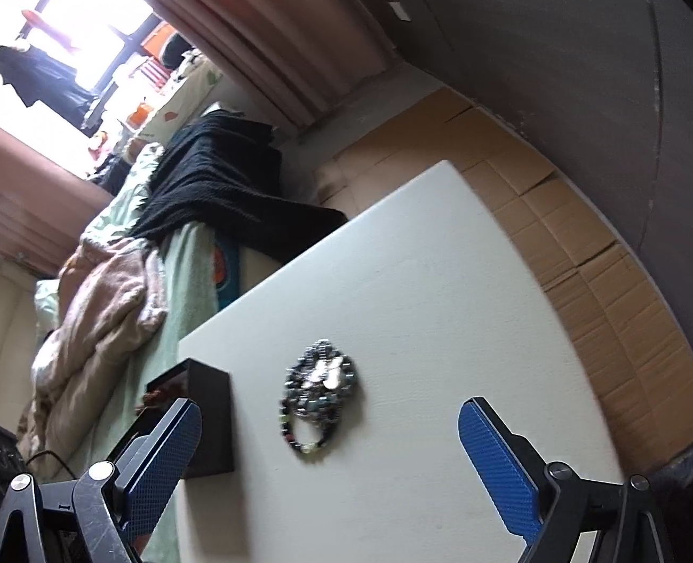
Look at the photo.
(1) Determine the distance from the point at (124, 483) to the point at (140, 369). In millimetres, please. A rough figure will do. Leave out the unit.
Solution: 546
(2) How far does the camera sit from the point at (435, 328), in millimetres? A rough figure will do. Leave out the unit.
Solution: 235
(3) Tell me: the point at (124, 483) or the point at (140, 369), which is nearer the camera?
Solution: point at (124, 483)
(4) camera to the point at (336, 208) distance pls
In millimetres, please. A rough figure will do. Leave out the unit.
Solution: 1113
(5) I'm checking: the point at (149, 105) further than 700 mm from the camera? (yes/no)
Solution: Yes.
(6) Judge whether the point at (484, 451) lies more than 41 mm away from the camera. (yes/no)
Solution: Yes.
